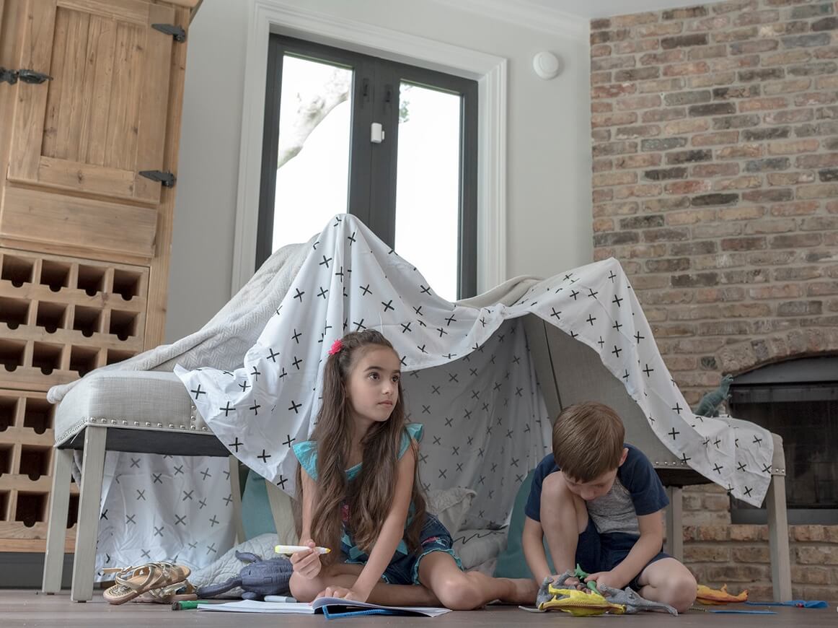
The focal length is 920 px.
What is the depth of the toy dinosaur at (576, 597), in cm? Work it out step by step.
Endpoints: (542, 601), (625, 612)
True size ≈ 17.2 cm
Size in the image = √((625 − 542)² + (612 − 601)²) = 84 px
Depth = focal length × true size / size in the image = 920 × 17.2 / 84 = 188.4 cm
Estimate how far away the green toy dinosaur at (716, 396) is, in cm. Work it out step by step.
Endpoints: (731, 375), (703, 416)
True size ≈ 17.1 cm
Size in the image = √((731 − 703)² + (416 − 375)²) = 50 px
Depth = focal length × true size / size in the image = 920 × 17.1 / 50 = 314.6 cm
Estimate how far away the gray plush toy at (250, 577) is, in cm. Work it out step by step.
Endpoints: (196, 590), (289, 590)
True size ≈ 21.5 cm
Size in the image = 289 − 196 = 93 px
Depth = focal length × true size / size in the image = 920 × 21.5 / 93 = 212.7 cm
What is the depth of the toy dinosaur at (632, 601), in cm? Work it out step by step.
Endpoints: (597, 589), (677, 614)
True size ≈ 17.9 cm
Size in the image = √((677 − 597)² + (614 − 589)²) = 84 px
Depth = focal length × true size / size in the image = 920 × 17.9 / 84 = 196.0 cm
